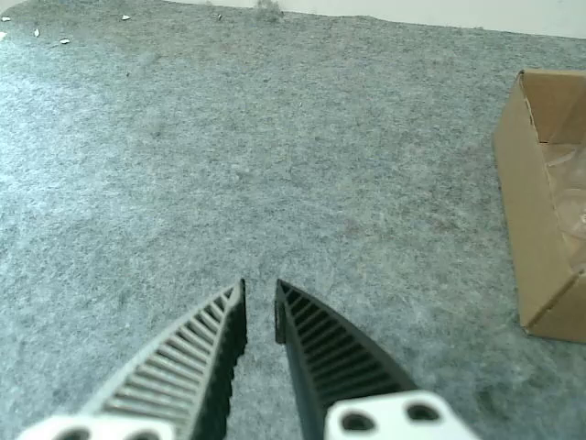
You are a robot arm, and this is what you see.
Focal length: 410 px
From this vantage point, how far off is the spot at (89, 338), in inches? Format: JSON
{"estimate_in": 8.1}
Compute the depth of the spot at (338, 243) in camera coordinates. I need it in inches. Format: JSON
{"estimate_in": 9.1}
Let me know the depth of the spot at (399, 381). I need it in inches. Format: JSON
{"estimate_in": 3.5}
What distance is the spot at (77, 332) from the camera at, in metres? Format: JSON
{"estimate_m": 0.208}
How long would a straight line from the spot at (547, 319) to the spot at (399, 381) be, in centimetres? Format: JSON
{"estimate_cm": 13.5}
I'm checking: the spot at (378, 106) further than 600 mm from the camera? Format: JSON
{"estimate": false}
